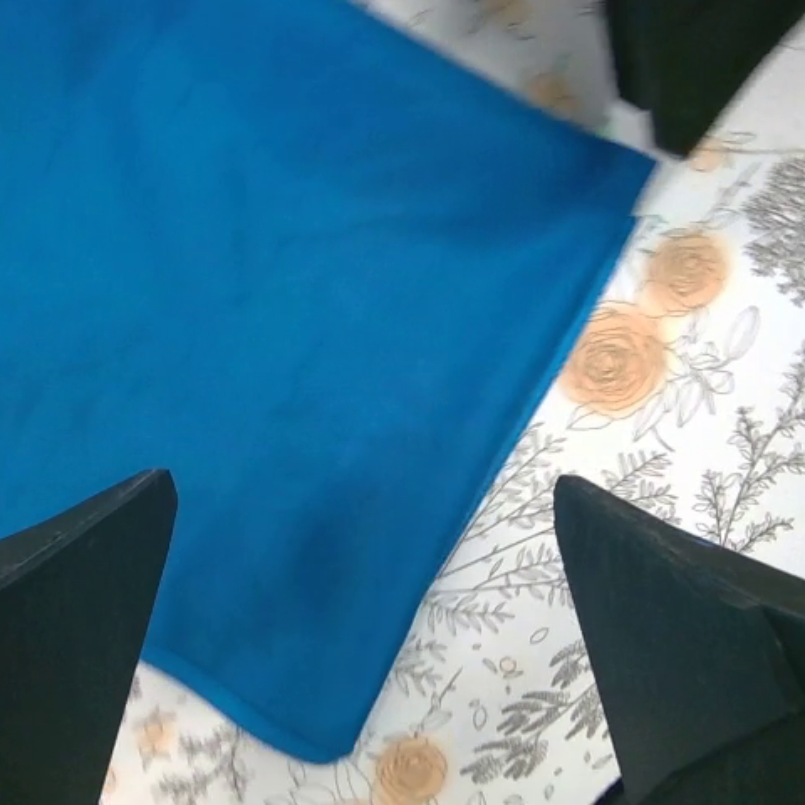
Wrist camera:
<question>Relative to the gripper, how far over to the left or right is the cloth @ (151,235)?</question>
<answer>7.7 centimeters left.</answer>
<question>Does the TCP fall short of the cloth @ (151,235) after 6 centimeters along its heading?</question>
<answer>Yes.</answer>
